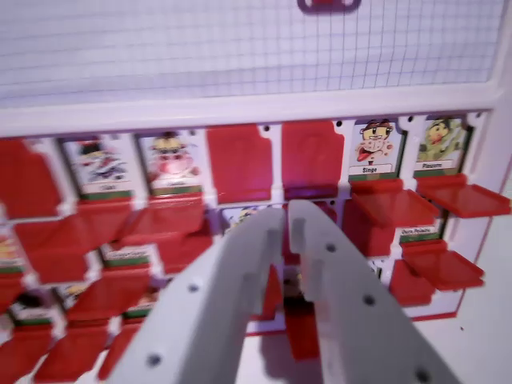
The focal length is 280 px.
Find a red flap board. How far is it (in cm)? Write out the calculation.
Pixel: (241, 154)
Opposite edges: (238, 125), (243, 200)
Apparent size = sqrt((243 - 238)^2 + (200 - 125)^2) = 75 px
True size ≈ 3.5 cm
Distance from the camera = focal length * true size / apparent size = 280 * 3.5 / 75 = 13.1 cm
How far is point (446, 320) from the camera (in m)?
0.183
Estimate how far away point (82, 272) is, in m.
0.140
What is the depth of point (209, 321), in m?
0.067
